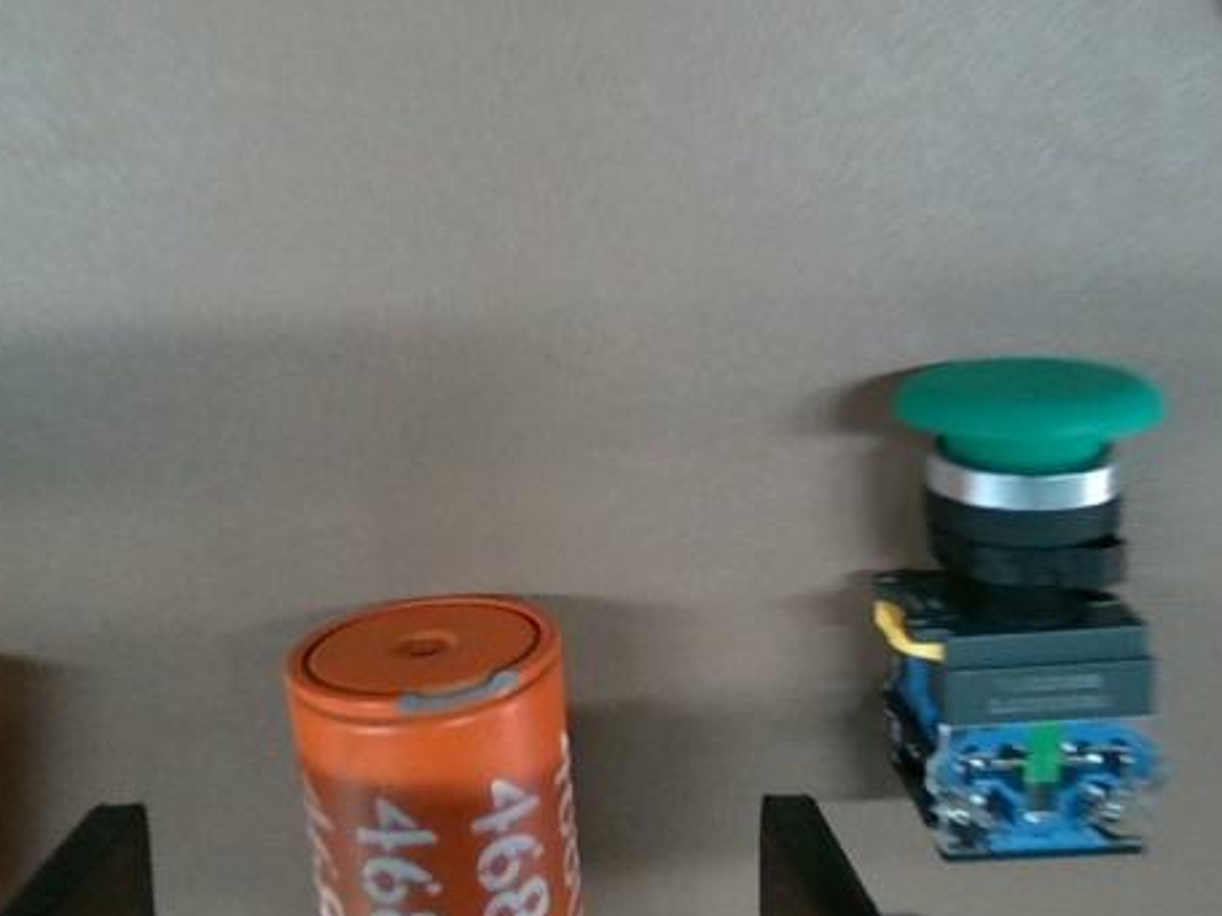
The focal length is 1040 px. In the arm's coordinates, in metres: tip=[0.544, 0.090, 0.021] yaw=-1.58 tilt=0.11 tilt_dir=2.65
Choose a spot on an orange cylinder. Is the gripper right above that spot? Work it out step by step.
Orange cylinder: at (441, 823)
Going straight down, the gripper lands at: (461, 824)
Gap right in the picture ≈ -0.002 m
Gap up in the picture ≈ 0.006 m
Picture right, in the arm's axes = (cos(yaw), sin(yaw)) = (cos(-1.58), sin(-1.58)) = (-0.009, -1.000)
Picture up, in the arm's axes = (-sin(yaw), cos(yaw)) = (1.000, -0.009)
Move = gap right × picture right + gap up × picture up = -0.002 × (-0.009, -1.000) + 0.006 × (1.000, -0.009) = (0.006, 0.002) m
Target = tip + move = (0.544, 0.090) + (0.006, 0.002) = (0.550, 0.092) m
Length of the move = √(0.006² + 0.002²) = 0.006 m
Lined up (within 0.02 m)? 0.006 < 0.02, so yes
